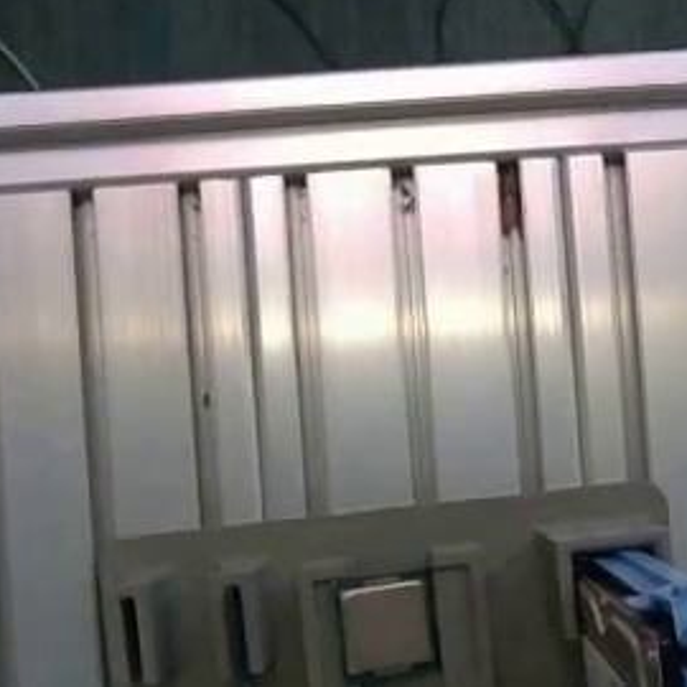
Straight-line distance, the small silver chip located at (390, 627) to the disk located at (665, 685): 0.154 m.
The depth of the small silver chip located at (390, 627) is 0.358 m.
A gripper closing on the small silver chip located at (390, 627) needs an opening of about 0.032 m.
